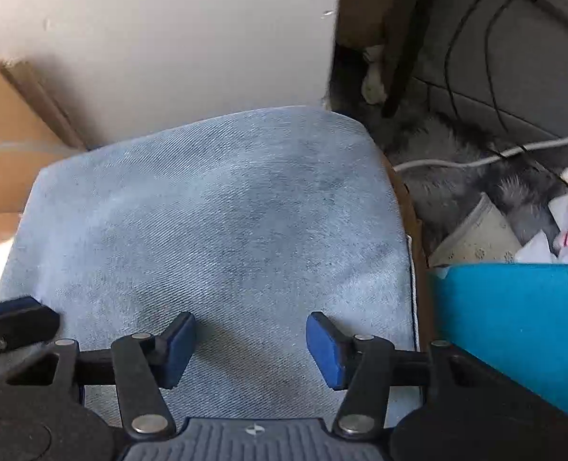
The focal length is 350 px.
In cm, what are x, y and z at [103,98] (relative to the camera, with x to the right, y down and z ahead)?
(-12.8, -9.6, 21.9)

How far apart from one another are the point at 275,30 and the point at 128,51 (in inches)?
3.68

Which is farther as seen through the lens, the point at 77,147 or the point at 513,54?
the point at 513,54

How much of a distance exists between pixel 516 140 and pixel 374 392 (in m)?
0.443

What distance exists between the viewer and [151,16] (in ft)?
0.557

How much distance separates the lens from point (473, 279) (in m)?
0.167

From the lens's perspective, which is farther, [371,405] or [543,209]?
[543,209]

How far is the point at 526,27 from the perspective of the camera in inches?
10.19

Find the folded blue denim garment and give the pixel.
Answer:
[213, 221]

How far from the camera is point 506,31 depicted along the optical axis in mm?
274

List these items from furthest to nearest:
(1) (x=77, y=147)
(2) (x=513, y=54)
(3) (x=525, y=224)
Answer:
(3) (x=525, y=224) > (2) (x=513, y=54) > (1) (x=77, y=147)

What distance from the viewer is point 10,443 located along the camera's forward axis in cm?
3.7

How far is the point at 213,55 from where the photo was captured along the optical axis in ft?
0.666

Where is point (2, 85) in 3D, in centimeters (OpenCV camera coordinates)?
(-18.7, -10.0, 16.7)

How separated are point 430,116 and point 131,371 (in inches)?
17.07

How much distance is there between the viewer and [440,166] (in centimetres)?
37.1

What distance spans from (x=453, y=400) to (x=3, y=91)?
0.282 m

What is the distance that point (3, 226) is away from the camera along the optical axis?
1.095ft

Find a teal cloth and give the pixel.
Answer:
[521,334]
